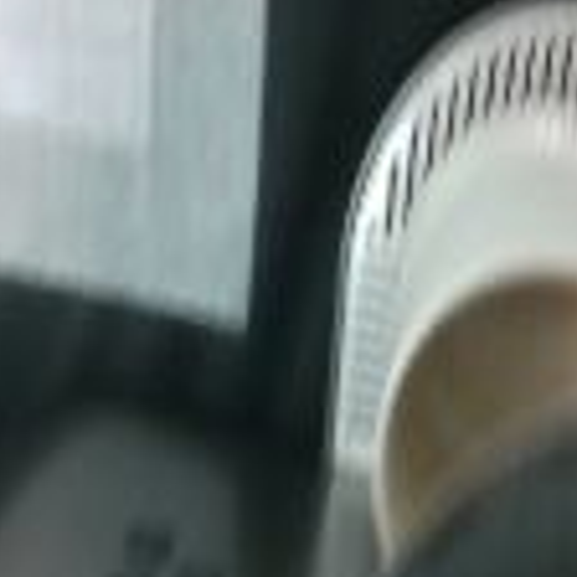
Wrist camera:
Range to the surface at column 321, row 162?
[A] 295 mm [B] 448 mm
[B] 448 mm
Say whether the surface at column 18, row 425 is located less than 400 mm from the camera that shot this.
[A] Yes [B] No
[B] No
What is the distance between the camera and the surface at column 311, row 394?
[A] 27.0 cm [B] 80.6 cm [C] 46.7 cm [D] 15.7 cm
[C] 46.7 cm
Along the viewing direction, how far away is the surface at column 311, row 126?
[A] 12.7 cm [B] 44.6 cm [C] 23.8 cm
[B] 44.6 cm
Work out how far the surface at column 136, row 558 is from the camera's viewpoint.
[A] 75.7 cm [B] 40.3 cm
[B] 40.3 cm
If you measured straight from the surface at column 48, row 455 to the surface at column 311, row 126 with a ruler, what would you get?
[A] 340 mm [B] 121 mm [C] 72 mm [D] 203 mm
[B] 121 mm
